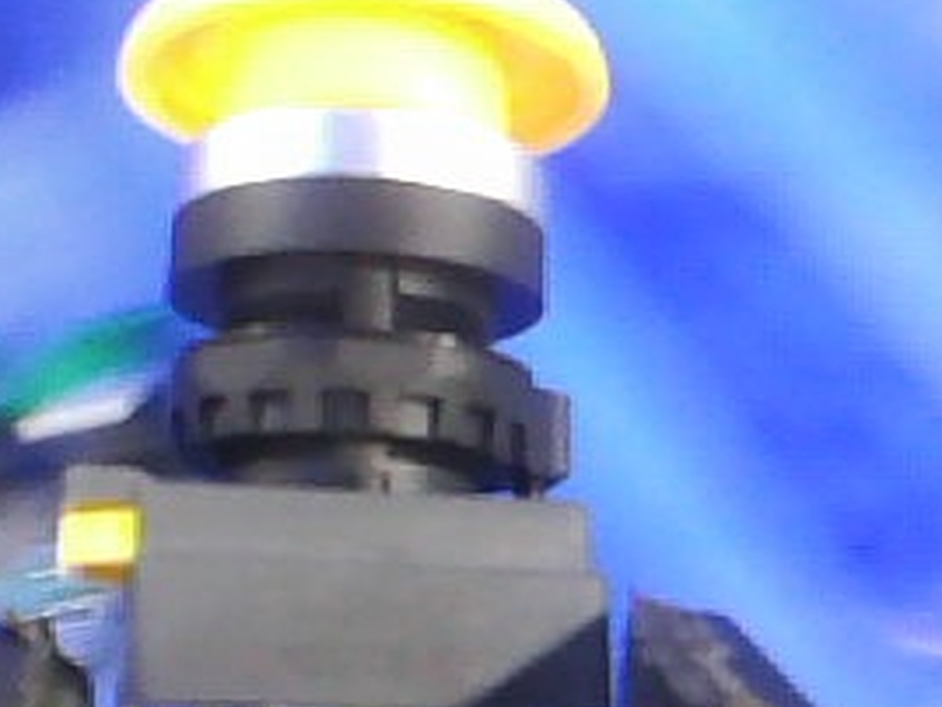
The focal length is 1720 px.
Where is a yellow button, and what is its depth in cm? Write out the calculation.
Location: (316, 22)
Endpoints: (128, 35), (600, 49)
Size in pixels = sqrt((600 - 128)**2 + (49 - 35)**2) = 472 px
Actual size ~ 3.5 cm
Depth = focal length * actual size / size in pixels = 1720 * 3.5 / 472 = 12.8 cm
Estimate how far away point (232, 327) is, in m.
0.125
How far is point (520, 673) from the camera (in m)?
0.109
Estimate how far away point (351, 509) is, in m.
0.112
